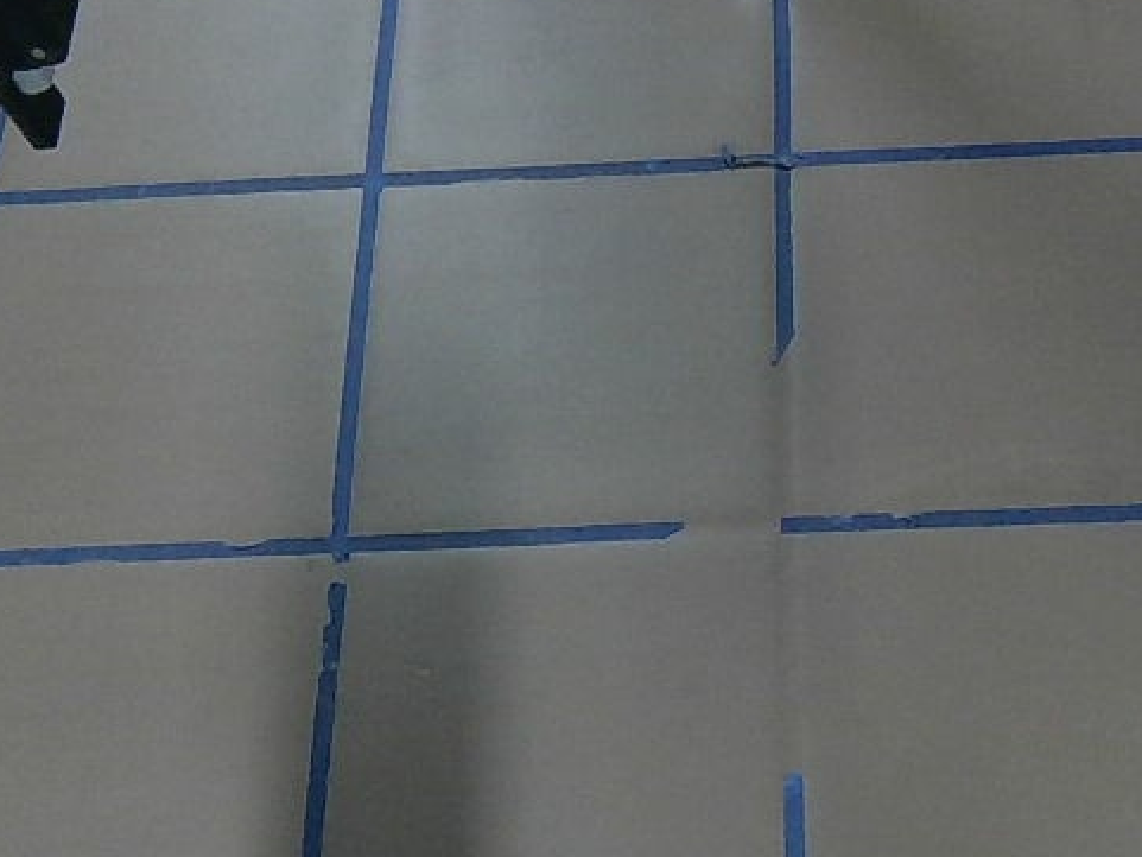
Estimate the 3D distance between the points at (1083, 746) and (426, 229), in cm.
48.3
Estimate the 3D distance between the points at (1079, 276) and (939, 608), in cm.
22.1
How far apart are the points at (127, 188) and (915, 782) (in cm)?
59.2
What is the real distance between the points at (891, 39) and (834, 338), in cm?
21.6
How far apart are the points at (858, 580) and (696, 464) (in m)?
0.11
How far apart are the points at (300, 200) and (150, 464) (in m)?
0.19
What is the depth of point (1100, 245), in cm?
94.5
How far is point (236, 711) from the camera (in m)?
0.86
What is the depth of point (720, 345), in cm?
93.5
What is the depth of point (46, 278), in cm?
98.3
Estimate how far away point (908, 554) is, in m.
0.87
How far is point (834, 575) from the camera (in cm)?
86.8
